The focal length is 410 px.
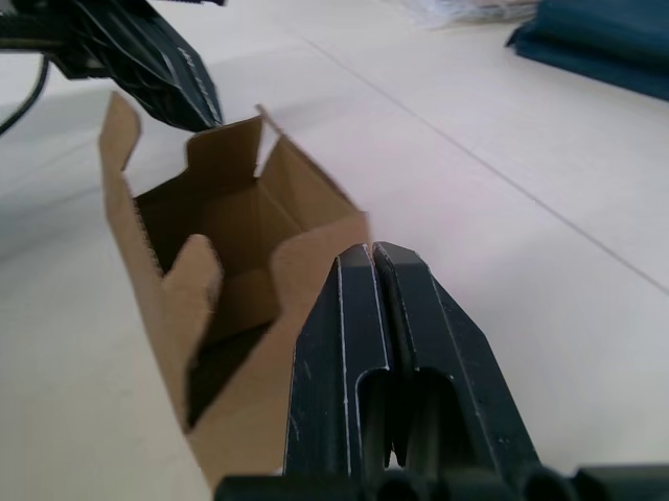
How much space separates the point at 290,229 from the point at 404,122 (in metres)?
0.22

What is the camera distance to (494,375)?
0.201ft

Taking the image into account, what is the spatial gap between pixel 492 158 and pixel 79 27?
27.8cm

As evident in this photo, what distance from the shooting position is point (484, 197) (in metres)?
0.29

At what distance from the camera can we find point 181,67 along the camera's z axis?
15.7cm

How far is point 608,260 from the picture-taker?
9.54 inches

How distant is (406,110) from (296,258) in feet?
1.04

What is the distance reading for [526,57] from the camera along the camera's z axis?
45.2cm

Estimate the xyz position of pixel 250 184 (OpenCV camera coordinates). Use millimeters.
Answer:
(-39, -28, 187)

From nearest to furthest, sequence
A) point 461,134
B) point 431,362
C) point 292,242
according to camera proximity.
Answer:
point 431,362 < point 292,242 < point 461,134

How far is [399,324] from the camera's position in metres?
0.07

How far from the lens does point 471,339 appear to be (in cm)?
6.5

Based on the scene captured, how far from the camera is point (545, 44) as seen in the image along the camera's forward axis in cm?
43.0

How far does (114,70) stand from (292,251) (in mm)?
119

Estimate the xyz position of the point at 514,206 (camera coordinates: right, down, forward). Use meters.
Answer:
(0.122, -0.027, 0.279)

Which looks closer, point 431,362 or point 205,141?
point 431,362

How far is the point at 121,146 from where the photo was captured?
0.461ft

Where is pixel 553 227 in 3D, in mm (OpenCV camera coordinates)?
(140, -12, 263)

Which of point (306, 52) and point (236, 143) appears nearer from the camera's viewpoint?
point (236, 143)

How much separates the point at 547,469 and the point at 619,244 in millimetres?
251

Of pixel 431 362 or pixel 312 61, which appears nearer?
pixel 431 362

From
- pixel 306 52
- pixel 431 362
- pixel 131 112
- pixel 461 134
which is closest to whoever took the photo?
pixel 431 362
